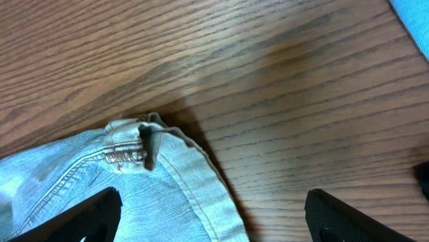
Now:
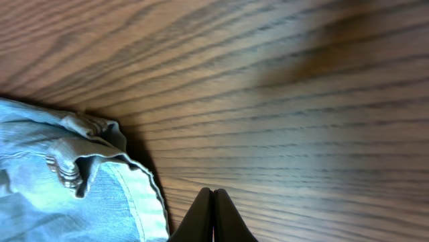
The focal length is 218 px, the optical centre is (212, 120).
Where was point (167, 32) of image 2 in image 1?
[93, 104]
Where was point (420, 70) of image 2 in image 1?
[233, 118]
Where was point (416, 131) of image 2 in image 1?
[244, 151]
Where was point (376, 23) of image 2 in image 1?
[205, 96]
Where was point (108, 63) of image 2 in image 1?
[54, 126]
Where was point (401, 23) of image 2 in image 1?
[216, 96]
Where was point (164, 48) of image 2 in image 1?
[92, 114]
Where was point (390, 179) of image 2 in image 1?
[243, 182]
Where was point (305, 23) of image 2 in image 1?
[171, 96]
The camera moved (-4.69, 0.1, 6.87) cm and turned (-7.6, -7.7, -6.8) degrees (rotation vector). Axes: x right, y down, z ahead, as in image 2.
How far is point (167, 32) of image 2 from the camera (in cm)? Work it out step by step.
In image 1: (93, 104)
Lens distortion: small
Without the rotation = (93, 104) rotated by (7.6, 7.7, 6.8) degrees = (131, 64)
Disparity in x = 131 − 167 = -36 px
Pixels from centre = 131 − 212 = -81 px
Depth = (focal length × move right − pixels from centre × move ahead) / disparity = (218 × (-4.69) − (-81) × 6.87) / (-36) = (-1022.42 − (-556.47)) / (-36) = -465.95 / (-36) = 12.9 cm
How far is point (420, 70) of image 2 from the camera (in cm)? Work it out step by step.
In image 1: (233, 118)
Lens distortion: small
Without the rotation = (233, 118) rotated by (7.6, 7.7, 6.8) degrees = (265, 93)
Disparity in x = 265 − 420 = -155 px
Pixels from centre = 265 − 212 = 53 px
Depth = (focal length × move right − pixels from centre × move ahead) / disparity = (218 × (-4.69) − 53 × 6.87) / (-155) = (-1022.42 − 364.11) / (-155) = -1386.53 / (-155) = 8.9 cm
